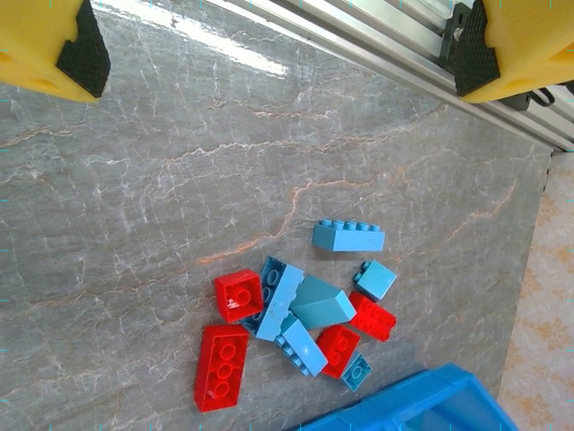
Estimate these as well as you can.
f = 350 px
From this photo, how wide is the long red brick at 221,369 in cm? About 3.6 centimetres.
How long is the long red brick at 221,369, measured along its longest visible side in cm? About 6.8 centimetres.
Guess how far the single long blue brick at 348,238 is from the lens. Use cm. About 31.6 centimetres.
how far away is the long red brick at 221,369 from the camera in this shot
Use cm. About 28.6 centimetres.
